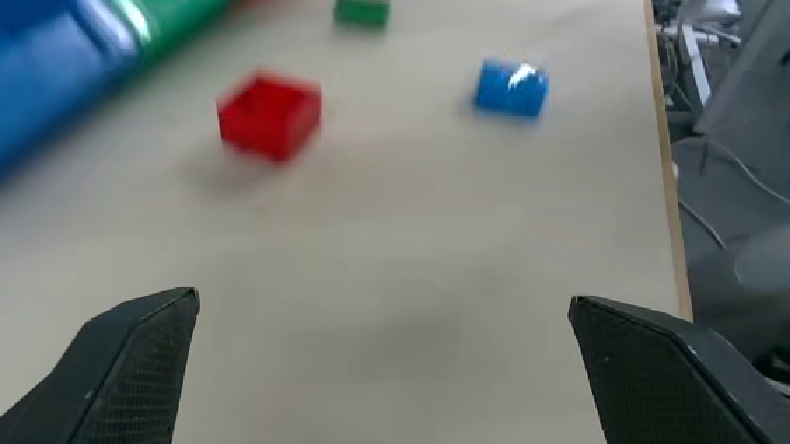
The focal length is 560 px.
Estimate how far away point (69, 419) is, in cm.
6.0
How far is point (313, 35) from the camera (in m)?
0.303
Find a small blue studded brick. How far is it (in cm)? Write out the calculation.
Pixel: (510, 88)
Edges: (478, 83), (547, 93)
Apparent size = sqrt((547 - 478)^2 + (93 - 83)^2) = 70 px
True size ≈ 3.1 cm
Distance = focal length * true size / apparent size = 560 * 3.1 / 70 = 24.8 cm
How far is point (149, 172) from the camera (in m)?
0.217
